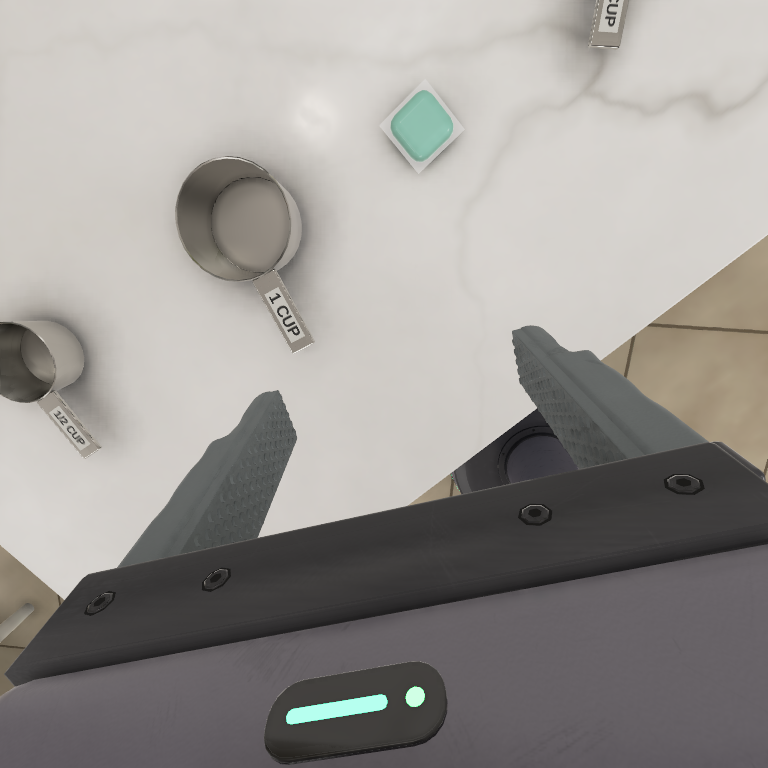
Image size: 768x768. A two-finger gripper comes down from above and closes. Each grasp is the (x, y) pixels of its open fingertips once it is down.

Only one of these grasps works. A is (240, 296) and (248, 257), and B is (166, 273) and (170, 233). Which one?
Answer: A

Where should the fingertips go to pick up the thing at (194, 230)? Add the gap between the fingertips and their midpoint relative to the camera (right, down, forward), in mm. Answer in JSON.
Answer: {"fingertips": [[244, 291], [308, 195]], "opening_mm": 90, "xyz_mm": [-84, -108, 349]}

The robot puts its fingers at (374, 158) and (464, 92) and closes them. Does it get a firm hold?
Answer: Yes

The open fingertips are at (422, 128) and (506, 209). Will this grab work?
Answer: No

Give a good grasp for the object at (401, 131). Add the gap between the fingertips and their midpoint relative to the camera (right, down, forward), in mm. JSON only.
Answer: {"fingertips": [[387, 163], [457, 96]], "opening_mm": 67, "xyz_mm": [28, -187, 334]}

